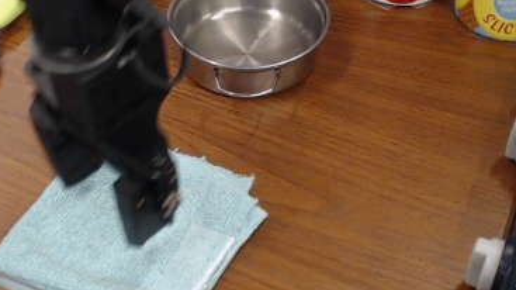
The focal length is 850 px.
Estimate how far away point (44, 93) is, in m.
0.398
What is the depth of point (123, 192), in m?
0.373
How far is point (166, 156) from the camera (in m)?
0.362
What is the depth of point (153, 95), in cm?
38.6
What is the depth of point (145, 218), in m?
0.405
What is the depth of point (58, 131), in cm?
41.6
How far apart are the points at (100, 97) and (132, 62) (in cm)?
2.0
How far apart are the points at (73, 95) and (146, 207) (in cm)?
6.1
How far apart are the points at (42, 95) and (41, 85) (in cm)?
1.4
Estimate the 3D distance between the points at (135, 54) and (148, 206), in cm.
6.9
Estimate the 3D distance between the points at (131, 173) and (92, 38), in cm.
6.8
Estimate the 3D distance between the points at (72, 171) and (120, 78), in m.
0.091
